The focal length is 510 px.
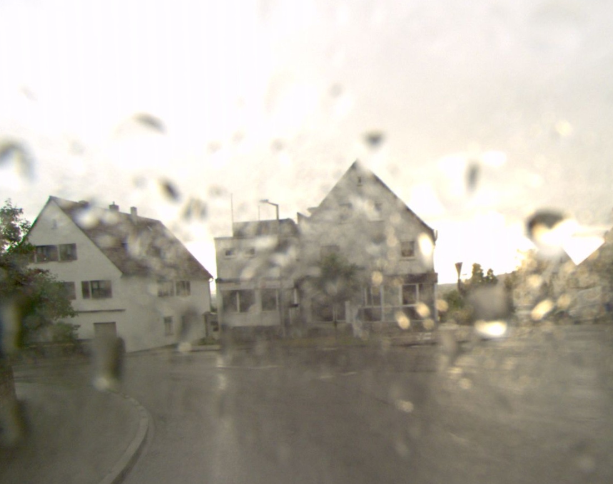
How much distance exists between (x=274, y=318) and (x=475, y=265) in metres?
24.8

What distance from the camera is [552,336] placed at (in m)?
20.8

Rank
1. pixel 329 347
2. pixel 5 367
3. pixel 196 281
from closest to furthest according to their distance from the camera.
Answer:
pixel 5 367
pixel 329 347
pixel 196 281

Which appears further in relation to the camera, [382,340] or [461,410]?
[382,340]

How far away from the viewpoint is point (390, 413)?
8471 mm

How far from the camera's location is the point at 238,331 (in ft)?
113

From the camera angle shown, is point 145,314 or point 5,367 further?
point 145,314

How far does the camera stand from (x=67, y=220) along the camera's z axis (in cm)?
3969

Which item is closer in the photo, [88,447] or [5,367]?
[88,447]

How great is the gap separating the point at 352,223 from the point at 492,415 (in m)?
27.7

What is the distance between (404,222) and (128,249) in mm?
21849

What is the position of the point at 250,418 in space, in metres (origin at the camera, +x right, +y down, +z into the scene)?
(-1.05, 3.35, 9.40)

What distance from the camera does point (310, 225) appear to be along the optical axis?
35510 millimetres

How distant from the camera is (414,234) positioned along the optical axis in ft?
110

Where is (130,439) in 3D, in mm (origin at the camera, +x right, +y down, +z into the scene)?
(-2819, 3216, 8132)

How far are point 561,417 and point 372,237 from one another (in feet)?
91.0

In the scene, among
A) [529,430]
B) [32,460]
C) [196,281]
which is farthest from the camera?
[196,281]

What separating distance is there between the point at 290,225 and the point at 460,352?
64.0 feet

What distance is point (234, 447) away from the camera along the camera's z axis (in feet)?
23.8

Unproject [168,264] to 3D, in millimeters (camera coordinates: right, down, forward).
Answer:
(-11440, 2149, 45036)

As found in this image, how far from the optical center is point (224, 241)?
1402 inches

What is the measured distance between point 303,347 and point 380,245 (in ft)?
37.1

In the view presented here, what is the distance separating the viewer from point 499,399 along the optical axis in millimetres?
8664
